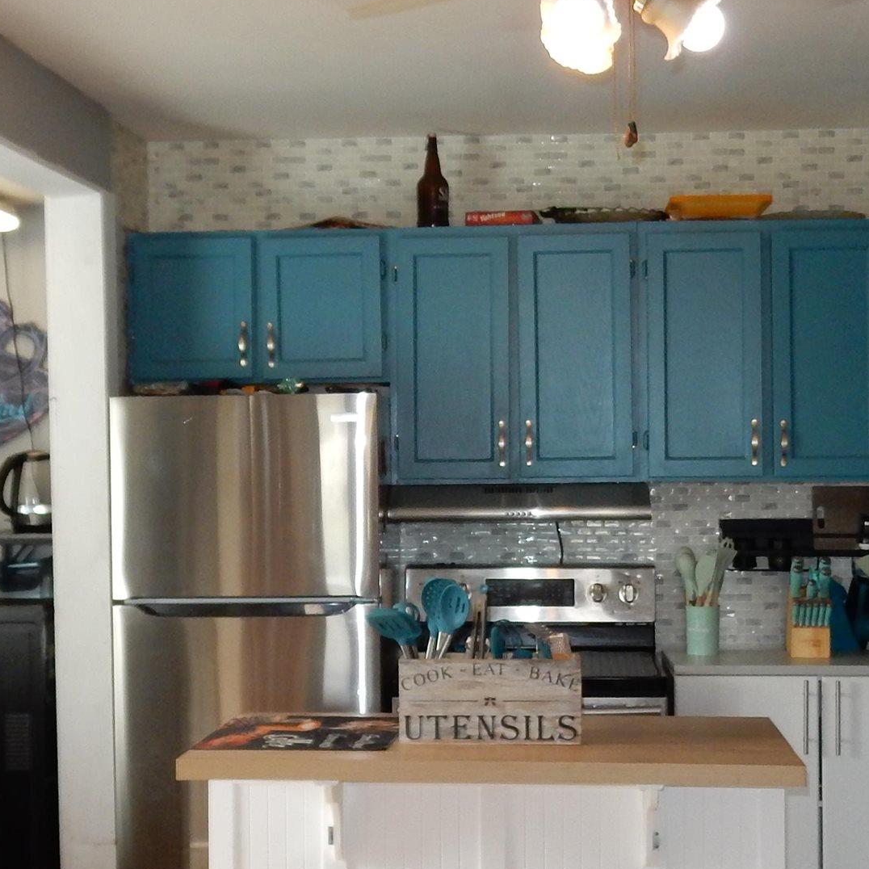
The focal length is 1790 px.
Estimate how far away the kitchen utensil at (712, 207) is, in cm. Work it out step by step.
Edge pixels: (665, 205), (771, 204)
Real size ≈ 31.5 cm
Size in pixels = √((771 − 665)² + (205 − 204)²) = 106 px
Distance from the camera = focal length × real size ÷ size in pixels = 1790 × 31.5 ÷ 106 = 531.9 cm
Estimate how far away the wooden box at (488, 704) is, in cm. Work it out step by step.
Edge pixels: (397, 698), (582, 698)
Real size ≈ 38.1 cm
Size in pixels = 582 − 397 = 185 px
Distance from the camera = focal length × real size ÷ size in pixels = 1790 × 38.1 ÷ 185 = 368.6 cm
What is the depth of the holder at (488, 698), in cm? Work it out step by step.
Edge pixels: (397, 698), (582, 698)
Real size ≈ 38.0 cm
Size in pixels = 582 − 397 = 185 px
Distance from the camera = focal length × real size ÷ size in pixels = 1790 × 38.0 ÷ 185 = 367.7 cm
